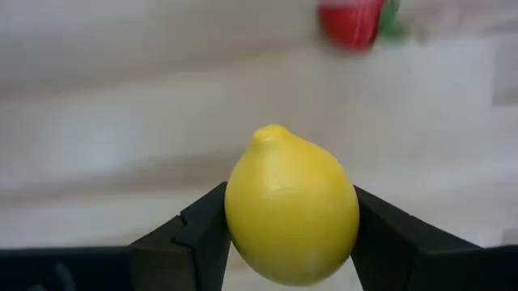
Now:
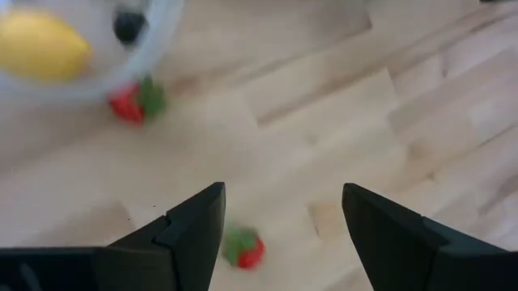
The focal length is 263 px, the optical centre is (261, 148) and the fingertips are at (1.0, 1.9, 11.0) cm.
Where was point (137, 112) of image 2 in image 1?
[368, 34]
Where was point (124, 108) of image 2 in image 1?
[357, 21]
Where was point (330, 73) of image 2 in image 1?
out of view
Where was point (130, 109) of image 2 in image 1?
[363, 25]
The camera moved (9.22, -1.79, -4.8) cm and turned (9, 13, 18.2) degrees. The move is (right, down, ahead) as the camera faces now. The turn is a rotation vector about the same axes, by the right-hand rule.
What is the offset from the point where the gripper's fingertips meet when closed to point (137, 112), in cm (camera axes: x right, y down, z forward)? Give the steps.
In image 1: (368, 34)
Lens distortion: small
With the camera's turn undone = (368, 34) rotated by (-9, -13, -18.2) degrees = (270, 68)
Parallax in x = 270 - 137 = 133 px
Pixels from centre = 270 - 261 = 9 px
Depth = (focal length * move right - pixels from centre * move ahead) / parallax = (263 * 9.22 - 9 * (-4.8)) / 133 = (2424.86 - (-43.2)) / 133 = 2468.06 / 133 = 18.6 cm
Right of the camera = (x - centre x) * depth / focal length = (137 - 261) * 18.6 / 263 = -8.8 cm
Down from the camera = (y - centre y) * depth / focal length = (112 - 148) * 18.6 / 263 = -2.5 cm
Offset = (right, down, depth) - fingertips = (-8.8, -2.5, 18.6) - (1.0, 1.9, 11.0) = (-9.8, -4.4, 7.6) cm
Between the fingers? no
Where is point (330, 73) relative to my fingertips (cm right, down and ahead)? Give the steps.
In image 1: out of view, so can't triangulate
Estimated depth ~ 28.3 cm
Right of the camera = (x - centre x) * depth / focal length = (330 - 261) * 28.3 / 263 = 7.4 cm
Down from the camera = (y - centre y) * depth / focal length = (73 - 148) * 28.3 / 263 = -8.1 cm
Offset = (right, down, depth) - fingertips = (7.4, -8.1, 28.3) - (1.0, 1.9, 11.0) = (6.4, -10.0, 17.3) cm
Between the fingers? no
